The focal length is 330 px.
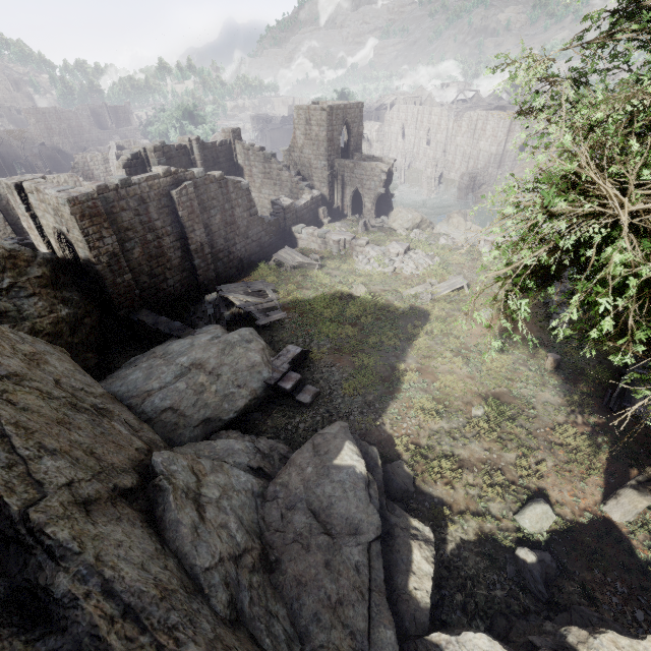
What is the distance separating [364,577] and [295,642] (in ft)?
5.49

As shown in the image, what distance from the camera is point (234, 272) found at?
76.8 feet

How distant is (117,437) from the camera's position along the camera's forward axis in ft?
27.7

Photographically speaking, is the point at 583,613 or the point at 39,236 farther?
the point at 39,236

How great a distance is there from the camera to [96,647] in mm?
3840

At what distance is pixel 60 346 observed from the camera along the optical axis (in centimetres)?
1295

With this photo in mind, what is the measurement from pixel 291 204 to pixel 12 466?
2425cm

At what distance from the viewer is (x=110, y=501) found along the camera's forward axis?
6027 mm

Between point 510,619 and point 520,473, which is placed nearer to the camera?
point 510,619

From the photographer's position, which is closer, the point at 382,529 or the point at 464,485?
the point at 382,529

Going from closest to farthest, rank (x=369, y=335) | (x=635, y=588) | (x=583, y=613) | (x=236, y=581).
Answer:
(x=236, y=581) → (x=583, y=613) → (x=635, y=588) → (x=369, y=335)

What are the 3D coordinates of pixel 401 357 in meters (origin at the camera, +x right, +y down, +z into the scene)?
(3.42, 1.45, 14.68)

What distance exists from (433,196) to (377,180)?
23637 mm

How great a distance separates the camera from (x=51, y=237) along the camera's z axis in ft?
55.3

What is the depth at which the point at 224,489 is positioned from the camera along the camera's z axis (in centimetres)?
782

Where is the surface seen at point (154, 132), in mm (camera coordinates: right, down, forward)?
(-37221, -41860, 70688)

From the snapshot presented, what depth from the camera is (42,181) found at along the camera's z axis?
50.5ft

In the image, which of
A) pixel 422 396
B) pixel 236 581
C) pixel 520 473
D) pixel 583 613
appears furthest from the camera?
pixel 422 396

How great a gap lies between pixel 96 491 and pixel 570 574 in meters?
10.5

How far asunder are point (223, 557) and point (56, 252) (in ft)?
62.0

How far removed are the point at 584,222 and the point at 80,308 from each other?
710 inches

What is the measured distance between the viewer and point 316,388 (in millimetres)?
13227

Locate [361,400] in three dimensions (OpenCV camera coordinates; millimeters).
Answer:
(1415, 2930, 12758)
